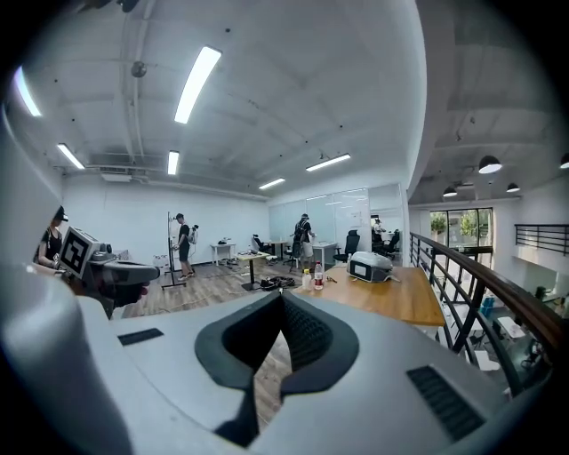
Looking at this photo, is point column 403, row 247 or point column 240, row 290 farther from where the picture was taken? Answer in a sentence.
From the camera's viewpoint, the farther of point column 403, row 247 and point column 240, row 290 is point column 403, row 247.
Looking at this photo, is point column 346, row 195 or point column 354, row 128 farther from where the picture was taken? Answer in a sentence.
From the camera's viewpoint, the farther of point column 346, row 195 and point column 354, row 128 is point column 346, row 195.
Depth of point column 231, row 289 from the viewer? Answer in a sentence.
Relative to the camera, point column 231, row 289 sits at a depth of 8.9 ft.
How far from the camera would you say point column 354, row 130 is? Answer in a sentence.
Point column 354, row 130 lies at roughly 9.1 ft from the camera.
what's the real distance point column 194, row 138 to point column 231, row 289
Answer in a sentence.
The vector from point column 194, row 138 to point column 231, row 289 has a length of 13.1 ft.
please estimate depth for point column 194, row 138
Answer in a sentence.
Point column 194, row 138 sits 9.4 ft from the camera.
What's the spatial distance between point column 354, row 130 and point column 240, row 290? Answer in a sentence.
The distance separating point column 354, row 130 and point column 240, row 290 is roughly 15.5 ft.
